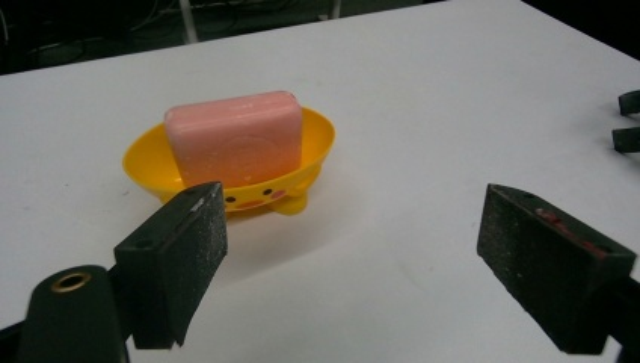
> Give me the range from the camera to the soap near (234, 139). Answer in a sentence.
The camera is separated from the soap near (234, 139) by 0.184 metres.
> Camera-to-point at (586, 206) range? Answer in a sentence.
From where the picture was taken, the point at (586, 206) is about 0.265 metres away.
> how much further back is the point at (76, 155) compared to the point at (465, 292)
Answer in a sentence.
Relative to the point at (465, 292), the point at (76, 155) is further back by 0.046 metres.
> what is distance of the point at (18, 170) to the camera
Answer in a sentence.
The camera is separated from the point at (18, 170) by 0.242 metres.
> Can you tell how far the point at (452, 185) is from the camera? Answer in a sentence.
The estimated depth of the point at (452, 185) from the camera is 0.267 metres.
